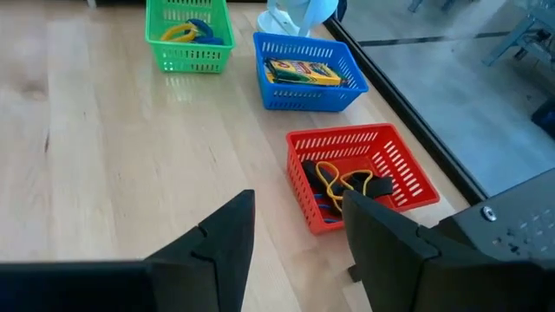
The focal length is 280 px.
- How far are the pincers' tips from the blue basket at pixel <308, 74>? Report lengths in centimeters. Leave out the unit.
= 32.9
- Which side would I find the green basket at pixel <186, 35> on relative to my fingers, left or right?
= left
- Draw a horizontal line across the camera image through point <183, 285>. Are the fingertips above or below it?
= above
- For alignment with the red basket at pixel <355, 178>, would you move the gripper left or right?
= right
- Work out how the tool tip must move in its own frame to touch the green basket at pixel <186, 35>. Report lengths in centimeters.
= 15.0 to the left / 7.6 up / 37.6 forward
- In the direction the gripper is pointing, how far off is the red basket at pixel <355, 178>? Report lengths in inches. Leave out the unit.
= 8.5
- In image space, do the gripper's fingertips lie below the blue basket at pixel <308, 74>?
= yes
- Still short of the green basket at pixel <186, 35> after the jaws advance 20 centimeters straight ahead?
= yes
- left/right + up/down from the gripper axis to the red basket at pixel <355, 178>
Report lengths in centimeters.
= 8.6 to the right / 9.3 down
